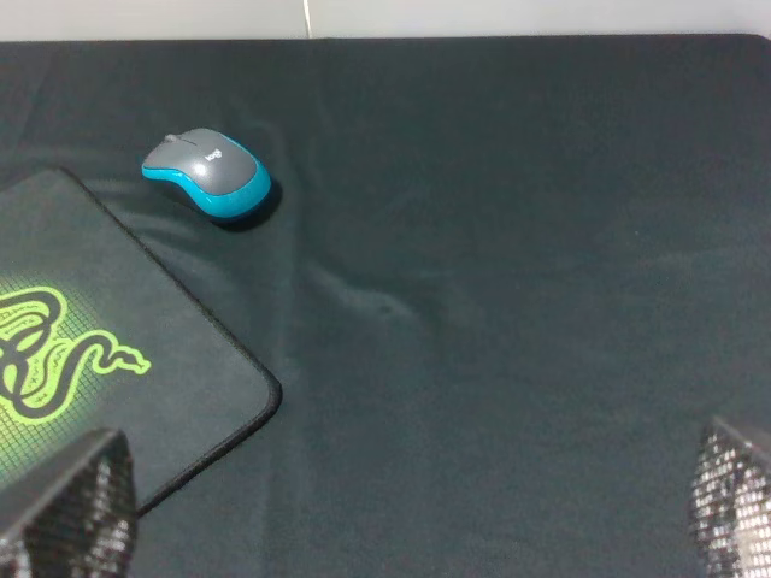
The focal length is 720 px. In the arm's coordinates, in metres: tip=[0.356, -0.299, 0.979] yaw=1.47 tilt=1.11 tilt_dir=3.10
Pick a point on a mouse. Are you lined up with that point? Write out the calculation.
Mouse: pixel (207, 172)
Going straight down, the gripper lands: below the picture
Offset right in the picture ≈ -0.137 m
Offset up in the picture ≈ 0.307 m
Picture right, in the arm's axes = (cos(yaw), sin(yaw)) = (cos(1.47), sin(1.47)) = (0.101, 0.995)
Picture up, in the arm's axes = (-sin(yaw), cos(yaw)) = (-0.995, 0.101)
Move = offset right × picture right + offset up × picture up = -0.137 × (0.101, 0.995) + 0.307 × (-0.995, 0.101) = (-0.319, -0.105) m
Goal = tip + move = (0.356, -0.299) + (-0.319, -0.105) = (0.037, -0.404) m
Length of the move = √((-0.319)² + (-0.105)²) = 0.336 m
Lined up (within 0.02 m)? 0.336 ≥ 0.02, so no
